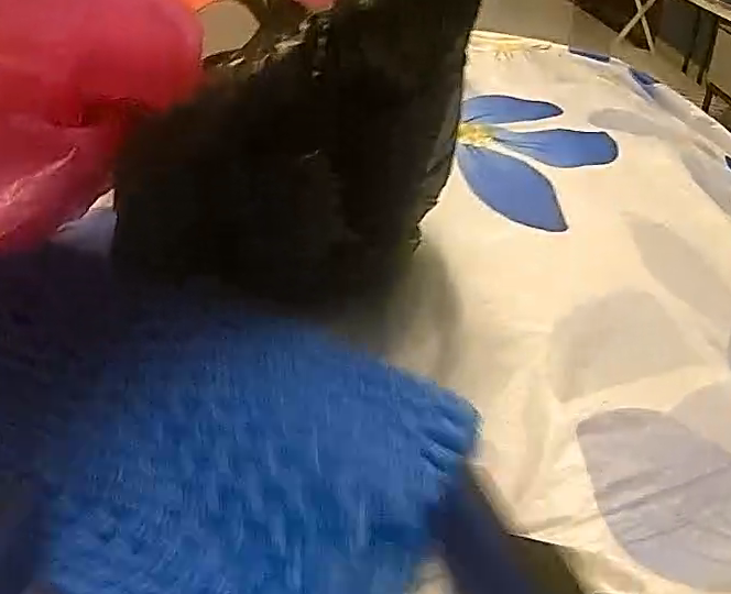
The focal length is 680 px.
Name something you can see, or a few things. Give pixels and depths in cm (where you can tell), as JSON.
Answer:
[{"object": "pink bag", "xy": [3, 91], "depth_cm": 10.5}, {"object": "black bag", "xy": [334, 146], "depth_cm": 13.7}, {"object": "blue foam net", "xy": [235, 476]}]

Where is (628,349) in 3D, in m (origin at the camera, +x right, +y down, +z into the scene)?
(0.060, 0.011, 0.146)

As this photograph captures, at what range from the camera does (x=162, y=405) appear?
0.12m

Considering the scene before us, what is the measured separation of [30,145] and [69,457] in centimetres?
5.7

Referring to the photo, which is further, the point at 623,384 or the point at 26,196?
the point at 623,384

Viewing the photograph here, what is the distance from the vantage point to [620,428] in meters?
0.13

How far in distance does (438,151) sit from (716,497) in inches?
3.76

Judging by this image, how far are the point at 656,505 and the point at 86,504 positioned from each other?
10.3cm

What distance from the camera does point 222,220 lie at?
13.8 centimetres

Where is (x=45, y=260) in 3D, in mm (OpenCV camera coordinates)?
(-73, -9, 145)

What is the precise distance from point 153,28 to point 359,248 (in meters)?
0.07

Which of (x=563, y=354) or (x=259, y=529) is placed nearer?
(x=259, y=529)

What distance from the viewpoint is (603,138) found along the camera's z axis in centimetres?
23.5

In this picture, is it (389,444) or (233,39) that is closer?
(389,444)

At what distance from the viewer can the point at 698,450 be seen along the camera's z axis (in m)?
0.12

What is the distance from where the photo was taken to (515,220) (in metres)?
0.18

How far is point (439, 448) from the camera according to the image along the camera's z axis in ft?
0.39

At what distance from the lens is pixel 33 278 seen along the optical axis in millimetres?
140
